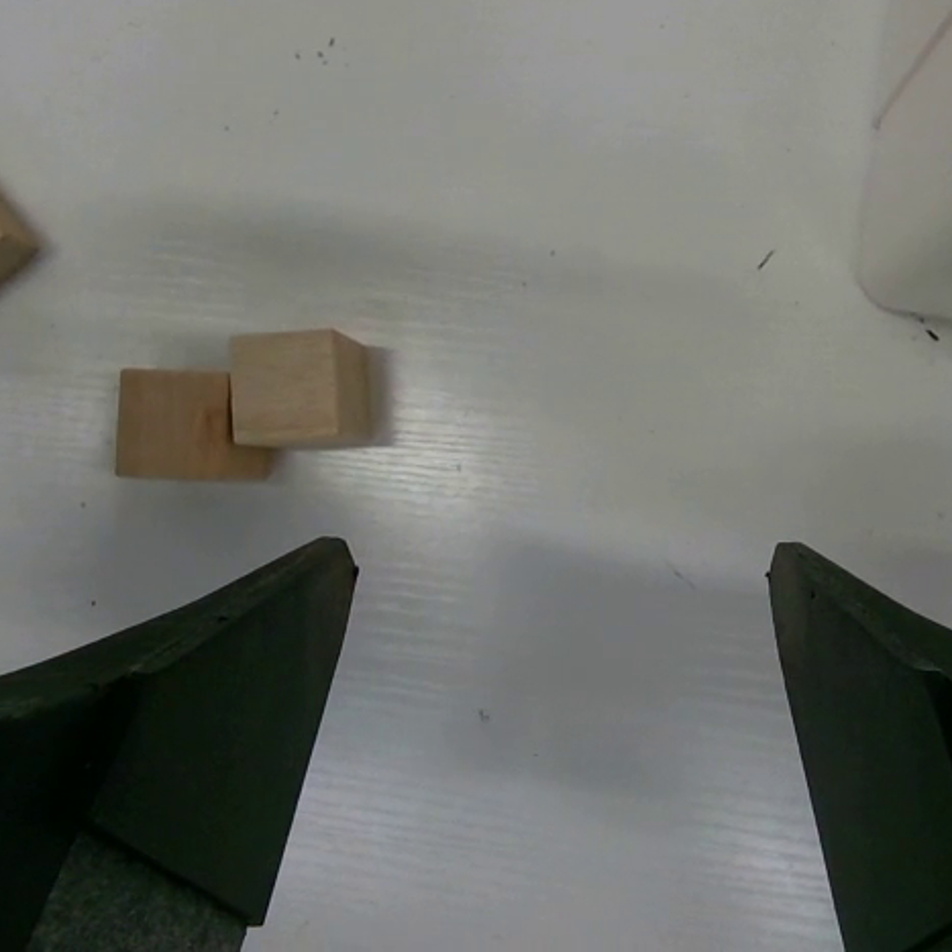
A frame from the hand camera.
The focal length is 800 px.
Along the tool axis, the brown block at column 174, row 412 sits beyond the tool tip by 6.5 cm.
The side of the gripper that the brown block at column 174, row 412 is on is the left.
